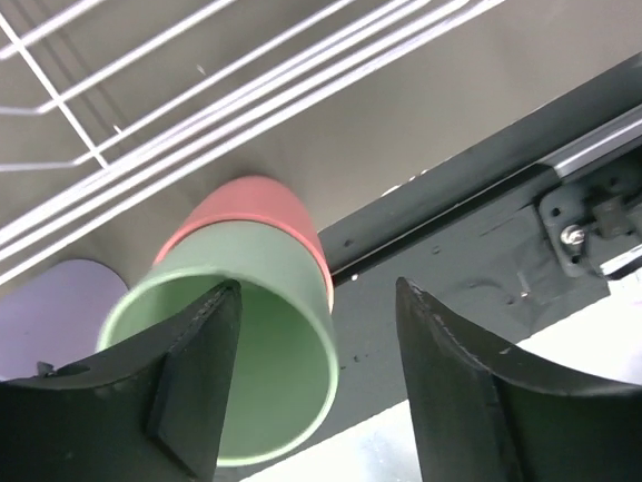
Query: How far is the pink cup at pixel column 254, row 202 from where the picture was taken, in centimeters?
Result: It's roughly 19.6 centimeters from the lens.
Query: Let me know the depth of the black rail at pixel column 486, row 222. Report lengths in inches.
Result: The black rail at pixel column 486, row 222 sits about 11.6 inches away.
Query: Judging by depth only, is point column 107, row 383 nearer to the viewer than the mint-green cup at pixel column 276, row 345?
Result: Yes
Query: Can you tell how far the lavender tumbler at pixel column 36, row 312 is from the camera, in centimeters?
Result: 20.9 centimeters.
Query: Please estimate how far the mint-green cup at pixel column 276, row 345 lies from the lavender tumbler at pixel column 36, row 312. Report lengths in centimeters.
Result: 12.3 centimeters or so.
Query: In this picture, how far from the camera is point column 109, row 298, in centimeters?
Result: Its depth is about 26.4 centimeters.
